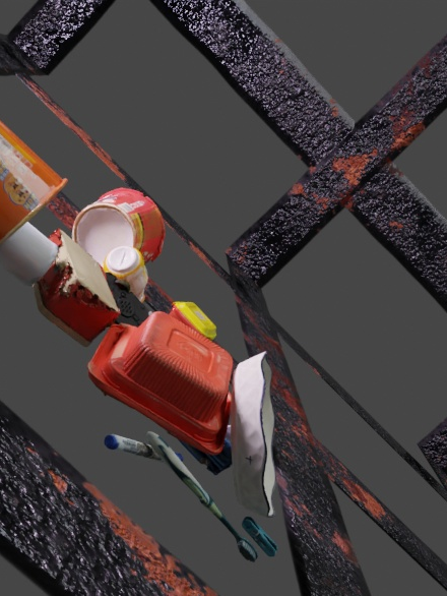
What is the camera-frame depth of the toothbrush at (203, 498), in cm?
101.2
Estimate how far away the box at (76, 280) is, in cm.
118.4
